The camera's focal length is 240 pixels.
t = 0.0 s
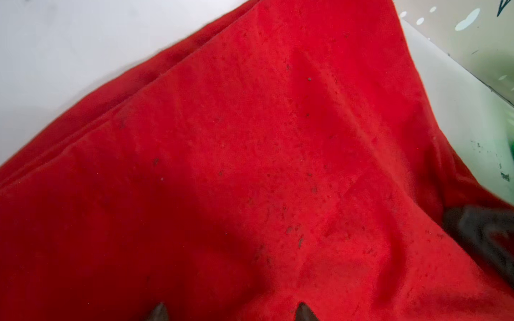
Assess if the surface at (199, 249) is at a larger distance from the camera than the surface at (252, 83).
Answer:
no
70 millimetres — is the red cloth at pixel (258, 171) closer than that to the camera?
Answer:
no
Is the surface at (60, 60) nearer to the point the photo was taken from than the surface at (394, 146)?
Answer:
yes
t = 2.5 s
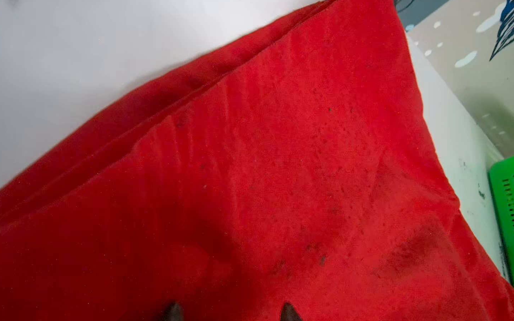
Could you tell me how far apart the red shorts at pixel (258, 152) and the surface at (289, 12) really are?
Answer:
119 millimetres
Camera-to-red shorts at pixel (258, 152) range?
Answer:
129 millimetres
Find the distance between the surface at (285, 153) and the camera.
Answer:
140 millimetres
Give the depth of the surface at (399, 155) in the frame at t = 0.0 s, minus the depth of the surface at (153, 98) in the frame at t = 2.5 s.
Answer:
100 millimetres
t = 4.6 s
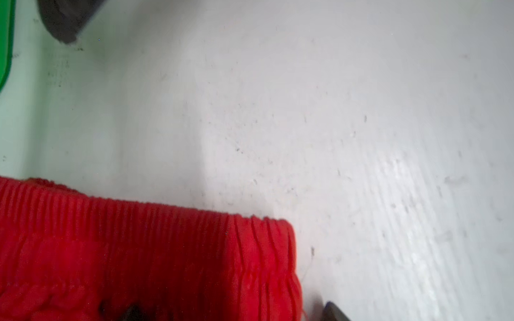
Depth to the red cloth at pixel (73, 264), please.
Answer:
84 millimetres
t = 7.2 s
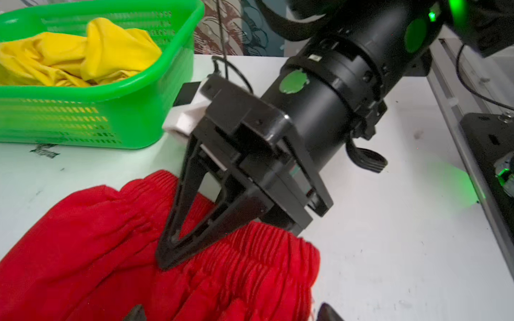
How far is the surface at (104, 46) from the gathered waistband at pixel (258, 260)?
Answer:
258 millimetres
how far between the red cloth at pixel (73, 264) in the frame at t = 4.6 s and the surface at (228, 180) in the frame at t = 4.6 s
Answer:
73 millimetres
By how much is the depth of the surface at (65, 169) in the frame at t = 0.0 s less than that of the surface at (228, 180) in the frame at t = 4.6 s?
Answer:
38 millimetres
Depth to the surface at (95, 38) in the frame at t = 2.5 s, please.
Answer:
99 millimetres
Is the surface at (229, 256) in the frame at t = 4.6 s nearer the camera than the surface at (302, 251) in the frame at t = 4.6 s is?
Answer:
yes
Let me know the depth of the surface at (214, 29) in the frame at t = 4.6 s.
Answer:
149 millimetres
